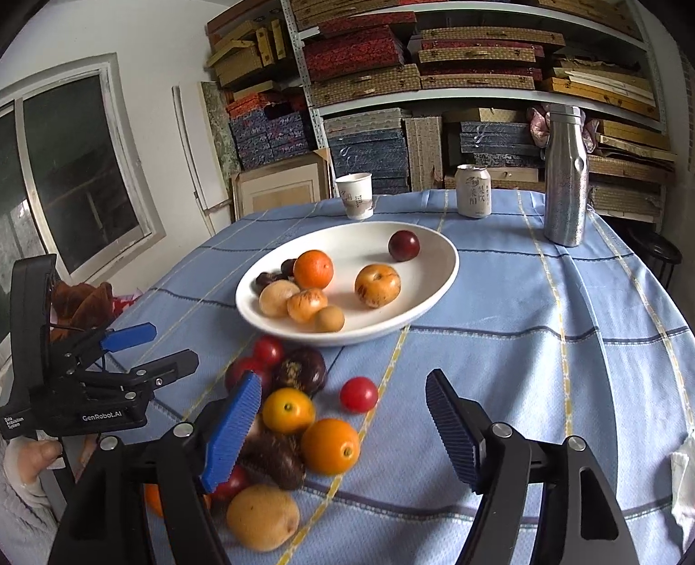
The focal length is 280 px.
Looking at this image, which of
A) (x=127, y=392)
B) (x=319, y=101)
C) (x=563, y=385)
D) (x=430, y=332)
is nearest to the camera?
(x=127, y=392)

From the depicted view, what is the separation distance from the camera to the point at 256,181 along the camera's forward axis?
1.484m

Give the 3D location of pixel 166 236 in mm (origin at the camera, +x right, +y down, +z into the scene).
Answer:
(-955, -259, 1255)

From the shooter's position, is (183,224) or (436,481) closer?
(436,481)

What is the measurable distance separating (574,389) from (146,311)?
58.1 centimetres

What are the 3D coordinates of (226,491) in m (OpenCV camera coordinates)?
(-0.076, 0.128, 0.127)

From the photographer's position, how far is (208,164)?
142.3 centimetres

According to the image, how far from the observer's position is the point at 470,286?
29.5 cm

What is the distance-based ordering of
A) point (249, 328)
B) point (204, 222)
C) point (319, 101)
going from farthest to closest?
point (204, 222)
point (319, 101)
point (249, 328)

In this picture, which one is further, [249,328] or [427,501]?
[249,328]

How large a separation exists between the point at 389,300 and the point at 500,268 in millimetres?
159

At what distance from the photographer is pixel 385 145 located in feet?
4.152

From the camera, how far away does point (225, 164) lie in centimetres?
153.9

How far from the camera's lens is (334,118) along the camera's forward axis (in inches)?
50.17

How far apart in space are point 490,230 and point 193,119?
1640 millimetres

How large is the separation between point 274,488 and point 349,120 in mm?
1468

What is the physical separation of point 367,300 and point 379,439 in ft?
0.437

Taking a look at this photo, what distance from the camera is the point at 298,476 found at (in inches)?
5.18

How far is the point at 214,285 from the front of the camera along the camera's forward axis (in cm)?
43.1

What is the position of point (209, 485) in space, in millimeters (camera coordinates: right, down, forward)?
(-38, 55, 56)

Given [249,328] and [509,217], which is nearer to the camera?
[249,328]

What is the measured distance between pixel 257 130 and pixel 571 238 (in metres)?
1.678

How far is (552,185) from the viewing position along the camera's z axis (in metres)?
0.316
